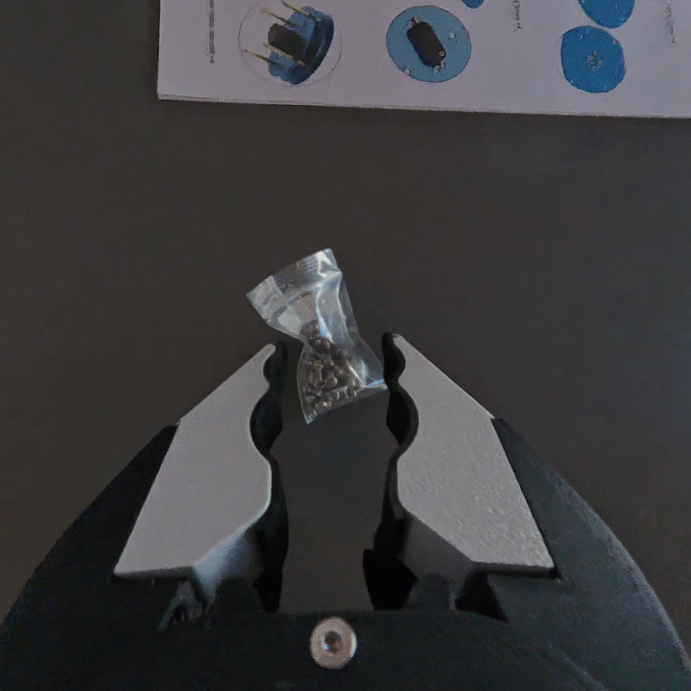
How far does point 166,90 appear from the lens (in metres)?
0.18

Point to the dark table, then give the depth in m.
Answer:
[81,266], 0.157 m

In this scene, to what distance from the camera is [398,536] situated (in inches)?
2.77

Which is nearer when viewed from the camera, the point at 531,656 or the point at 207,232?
the point at 531,656

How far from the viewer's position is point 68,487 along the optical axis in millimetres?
138

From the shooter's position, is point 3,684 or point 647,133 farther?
point 647,133

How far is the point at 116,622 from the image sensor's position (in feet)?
0.17

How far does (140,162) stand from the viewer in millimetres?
168

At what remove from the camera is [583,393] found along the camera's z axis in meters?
0.17

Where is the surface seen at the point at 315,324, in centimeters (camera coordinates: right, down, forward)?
(-1.1, -0.7, 14.1)

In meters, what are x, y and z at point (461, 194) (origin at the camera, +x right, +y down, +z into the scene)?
(0.052, -0.067, 0.179)

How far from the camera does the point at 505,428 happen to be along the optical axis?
0.300 ft

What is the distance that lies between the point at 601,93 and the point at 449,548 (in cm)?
23.0

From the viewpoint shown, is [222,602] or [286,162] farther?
[286,162]

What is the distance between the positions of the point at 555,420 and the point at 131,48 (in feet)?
0.81

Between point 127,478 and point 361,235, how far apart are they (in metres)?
0.13

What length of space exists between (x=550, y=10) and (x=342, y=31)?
104 mm

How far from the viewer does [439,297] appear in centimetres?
16.8
